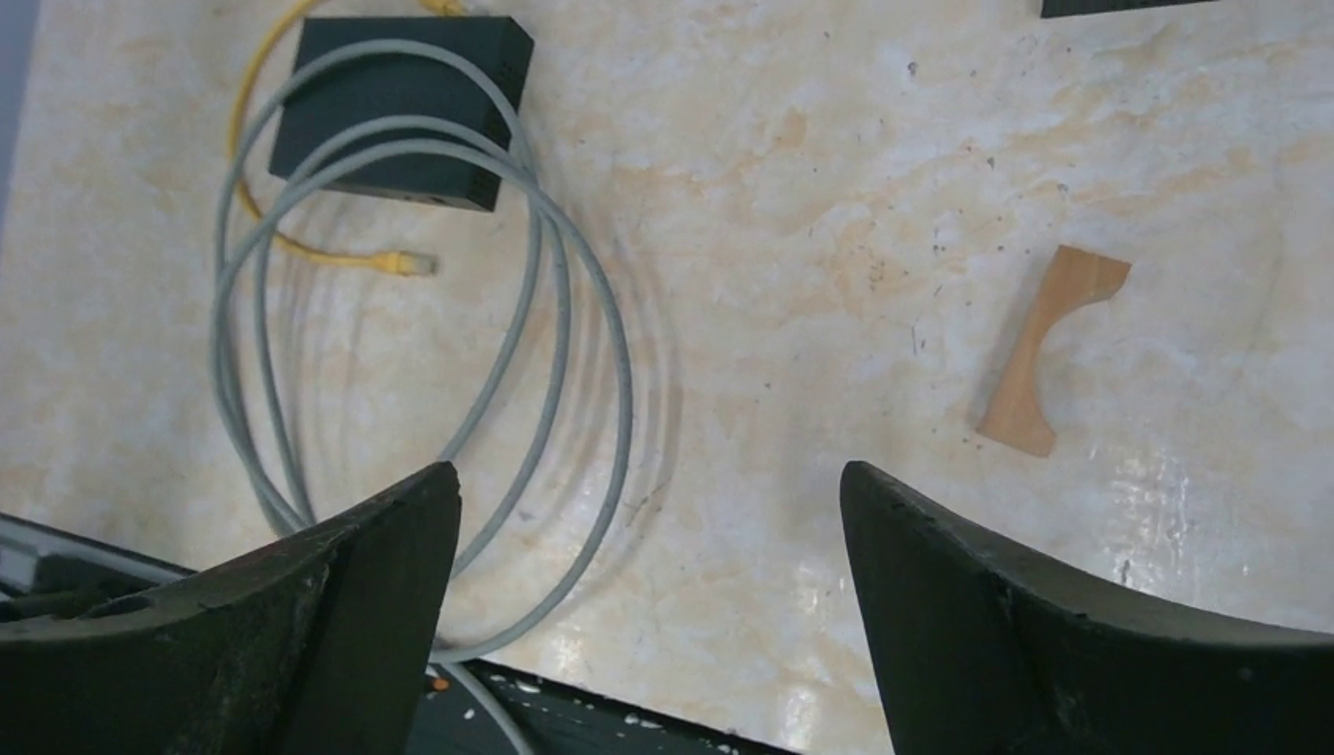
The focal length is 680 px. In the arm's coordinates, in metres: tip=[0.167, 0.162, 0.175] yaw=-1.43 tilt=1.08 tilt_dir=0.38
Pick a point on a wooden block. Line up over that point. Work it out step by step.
Wooden block: at (1086, 276)
Where the gripper would land: (808, 483)
Error right in the image ≈ 0.109 m
Error up in the image ≈ 0.073 m
Image right, in the arm's axes = (cos(yaw), sin(yaw)) = (cos(-1.43), sin(-1.43)) = (0.140, -0.990)
Image up, in the arm's axes = (-sin(yaw), cos(yaw)) = (0.990, 0.140)
Move = error right × image right + error up × image up = 0.109 × (0.140, -0.990) + 0.073 × (0.990, 0.140) = (0.088, -0.098) m
New position = tip + move = (0.167, 0.162) + (0.088, -0.098) = (0.255, 0.064) m
Length of the move = √(0.088² + (-0.098)²) = 0.132 m
Lined up before the move (within 0.02 m)? 0.132 ≥ 0.02, so no
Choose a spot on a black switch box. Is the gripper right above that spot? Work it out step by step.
Black switch box: at (386, 85)
Where the gripper would land: (808, 483)
Error right in the image ≈ -0.224 m
Error up in the image ≈ 0.224 m
Image right, in the arm's axes = (cos(yaw), sin(yaw)) = (cos(-1.43), sin(-1.43)) = (0.140, -0.990)
Image up, in the arm's axes = (-sin(yaw), cos(yaw)) = (0.990, 0.140)
Move = error right × image right + error up × image up = -0.224 × (0.140, -0.990) + 0.224 × (0.990, 0.140) = (0.190, 0.253) m
New position = tip + move = (0.167, 0.162) + (0.190, 0.253) = (0.357, 0.415) m
Length of the move = √(0.190² + 0.253²) = 0.316 m
Lined up (within 0.02 m)? 0.316 ≥ 0.02, so no
